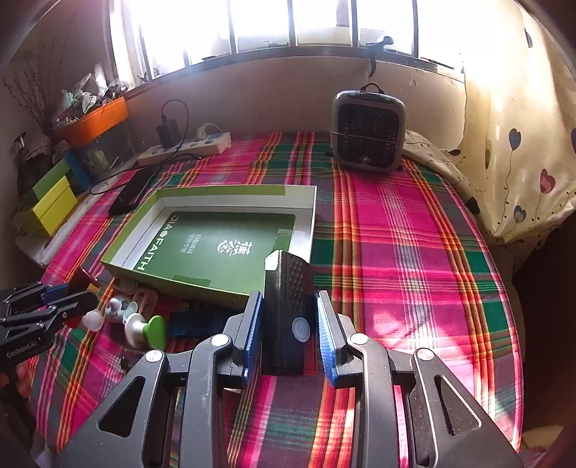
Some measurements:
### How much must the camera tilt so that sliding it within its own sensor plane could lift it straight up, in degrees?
45°

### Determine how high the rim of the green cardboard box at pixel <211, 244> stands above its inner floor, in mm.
32 millimetres

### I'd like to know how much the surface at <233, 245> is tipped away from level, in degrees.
0°

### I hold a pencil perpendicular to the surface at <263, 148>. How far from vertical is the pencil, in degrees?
0°

